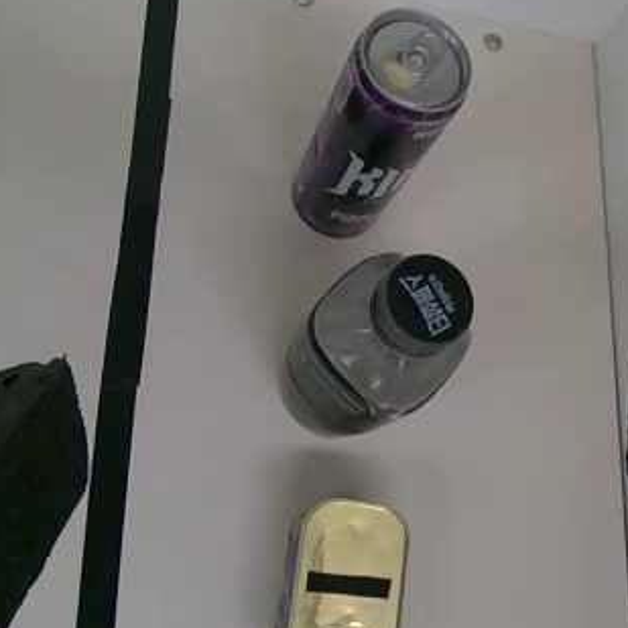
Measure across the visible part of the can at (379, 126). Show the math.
Actual size ≈ 5.2 cm
Opposite edges: (334, 96), (424, 156)
Size in pixels = √((424 - 334)² + (156 - 96)²) = 108 px
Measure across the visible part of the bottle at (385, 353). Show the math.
Actual size ≈ 6.4 cm
Opposite edges: (326, 293), (429, 397)
Size in pixels = √((429 - 326)² + (397 - 293)²) = 146 px
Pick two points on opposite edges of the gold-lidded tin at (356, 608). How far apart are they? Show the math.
Actual size ≈ 5.9 cm
Opposite edges: (281, 601), (398, 613)
Size in pixels = √((398 - 281)² + (613 - 601)²) = 118 px
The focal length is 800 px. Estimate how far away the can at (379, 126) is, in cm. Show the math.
Depth = focal length · actual size / size in pixels = 800 · 5.2 / 108 = 38.5 cm
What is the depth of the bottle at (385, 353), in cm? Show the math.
Depth = focal length · actual size / size in pixels = 800 · 6.4 / 146 = 35.1 cm
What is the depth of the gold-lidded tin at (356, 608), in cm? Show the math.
Depth = focal length · actual size / size in pixels = 800 · 5.9 / 118 = 40.0 cm
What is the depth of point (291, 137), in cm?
50.5
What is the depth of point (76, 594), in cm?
39.5
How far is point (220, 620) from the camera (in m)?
0.414
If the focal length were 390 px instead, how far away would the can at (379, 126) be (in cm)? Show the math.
Depth = focal length · actual size / size in pixels = 390 · 5.2 / 108 = 18.8 cm
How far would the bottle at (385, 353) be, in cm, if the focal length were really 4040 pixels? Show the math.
Depth = focal length · actual size / size in pixels = 4040 · 6.4 / 146 = 177.1 cm
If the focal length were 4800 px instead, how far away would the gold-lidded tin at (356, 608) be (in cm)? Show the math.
Depth = focal length · actual size / size in pixels = 4800 · 5.9 / 118 = 240.0 cm
